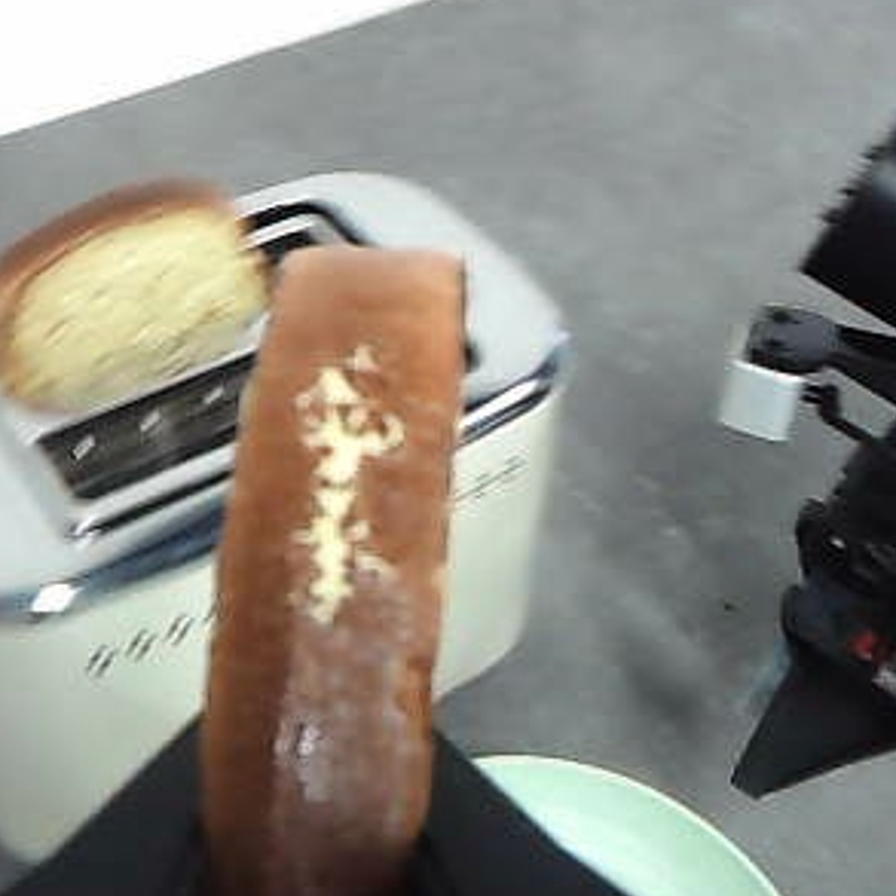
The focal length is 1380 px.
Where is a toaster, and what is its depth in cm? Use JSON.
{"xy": [44, 545], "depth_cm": 42.5}
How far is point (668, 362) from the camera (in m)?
0.753
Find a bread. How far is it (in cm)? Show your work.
Location: (139, 285)
Opposite edges: (74, 209), (160, 382)
Size in the image = sqrt((160 - 74)**2 + (382 - 209)**2) = 193 px
Physical size ~ 6.6 cm
Distance = focal length * physical size / size in the image = 1380 * 6.6 / 193 = 47.2 cm
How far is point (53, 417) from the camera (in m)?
0.466
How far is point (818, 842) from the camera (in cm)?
54.5
